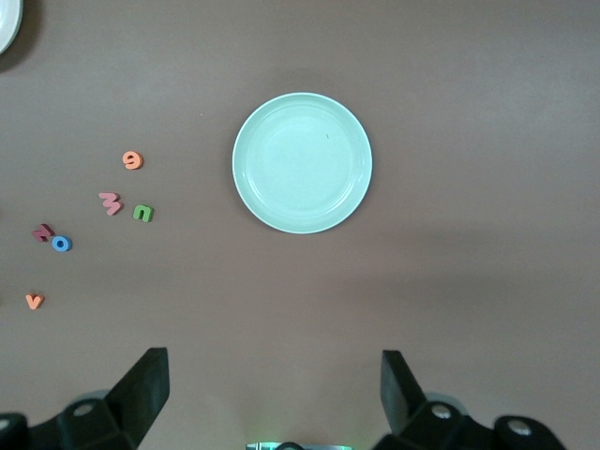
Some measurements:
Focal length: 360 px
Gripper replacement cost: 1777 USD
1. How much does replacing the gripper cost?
Replacing the gripper costs 1777 USD.
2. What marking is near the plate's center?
A tiny dark speck
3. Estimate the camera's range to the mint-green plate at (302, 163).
Somewhere near 0.536 m.
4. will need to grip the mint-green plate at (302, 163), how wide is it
Approximately 0.200 m.
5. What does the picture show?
A mint-green plate and several small colorful letter-shaped pieces lie on a grey-brown surface, with black gripper parts at the bottom edge.
